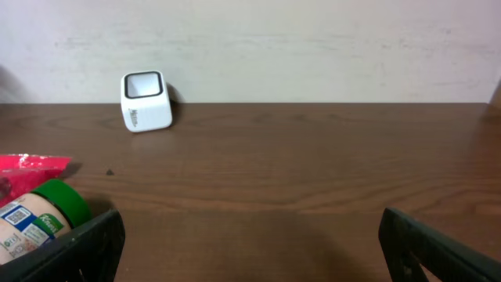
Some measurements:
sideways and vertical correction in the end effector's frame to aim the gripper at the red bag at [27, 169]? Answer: You'd move 11.8 in to the left and 4.2 in down.
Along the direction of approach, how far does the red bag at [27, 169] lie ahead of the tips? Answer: I'd say 8.6 in.
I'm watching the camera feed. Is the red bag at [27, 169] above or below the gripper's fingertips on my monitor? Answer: The red bag at [27, 169] appears above the gripper's fingertips in the photo.
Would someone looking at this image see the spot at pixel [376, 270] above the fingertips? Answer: No.
